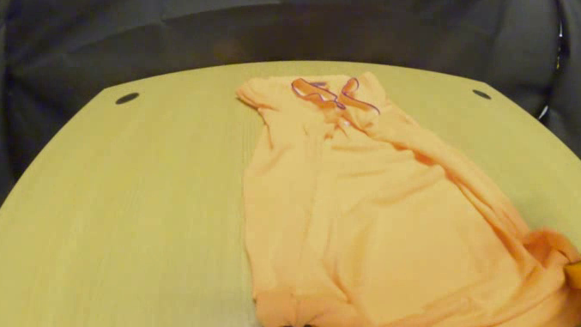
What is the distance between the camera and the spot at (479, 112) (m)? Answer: Approximately 0.476 m.
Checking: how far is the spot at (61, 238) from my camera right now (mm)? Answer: It's 225 mm away.
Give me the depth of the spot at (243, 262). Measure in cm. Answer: I'd say 21.0 cm.
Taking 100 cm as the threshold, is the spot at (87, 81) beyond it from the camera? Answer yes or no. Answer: No.
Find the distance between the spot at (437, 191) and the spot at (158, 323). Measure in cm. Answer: I'd say 31.3 cm.
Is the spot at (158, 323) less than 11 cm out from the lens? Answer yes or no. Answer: No.
